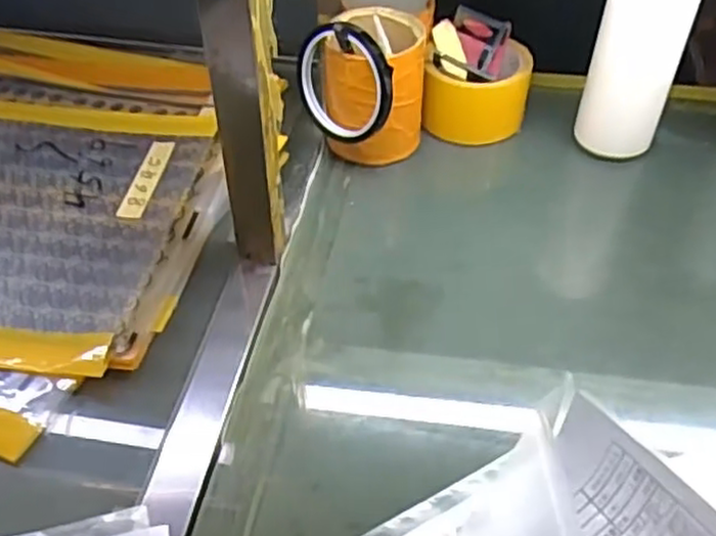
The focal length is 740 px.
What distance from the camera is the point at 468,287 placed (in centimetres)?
53.8

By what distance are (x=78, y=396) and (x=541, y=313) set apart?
12.43 inches

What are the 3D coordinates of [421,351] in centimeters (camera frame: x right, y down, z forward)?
(4.2, 5.5, 49.1)

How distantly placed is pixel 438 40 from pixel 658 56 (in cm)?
18.3

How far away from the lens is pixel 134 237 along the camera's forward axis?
0.550 meters

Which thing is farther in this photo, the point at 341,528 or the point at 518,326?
the point at 518,326

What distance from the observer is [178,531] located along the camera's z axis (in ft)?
1.324

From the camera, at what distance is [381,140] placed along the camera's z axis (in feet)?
1.990

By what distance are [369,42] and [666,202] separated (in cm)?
28.6

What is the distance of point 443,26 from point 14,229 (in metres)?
0.390

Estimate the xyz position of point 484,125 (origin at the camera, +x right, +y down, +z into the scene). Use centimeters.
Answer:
(10.9, -12.3, 63.7)

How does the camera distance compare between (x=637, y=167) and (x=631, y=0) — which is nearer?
(x=631, y=0)

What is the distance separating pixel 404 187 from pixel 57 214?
0.923 feet

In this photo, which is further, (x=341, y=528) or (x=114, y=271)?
(x=114, y=271)

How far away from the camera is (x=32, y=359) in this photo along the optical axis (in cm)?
47.4

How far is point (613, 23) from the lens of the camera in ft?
1.864

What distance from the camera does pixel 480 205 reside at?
0.639 metres

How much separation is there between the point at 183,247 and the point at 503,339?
0.791 ft

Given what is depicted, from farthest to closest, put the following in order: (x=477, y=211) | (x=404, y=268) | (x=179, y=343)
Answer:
(x=477, y=211) > (x=404, y=268) > (x=179, y=343)

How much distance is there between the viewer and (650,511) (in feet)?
1.213

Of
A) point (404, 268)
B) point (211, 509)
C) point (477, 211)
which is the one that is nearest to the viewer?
point (211, 509)

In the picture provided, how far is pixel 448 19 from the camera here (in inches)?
25.35

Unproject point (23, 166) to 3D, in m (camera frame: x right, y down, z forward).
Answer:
(-0.278, -0.084, 0.614)
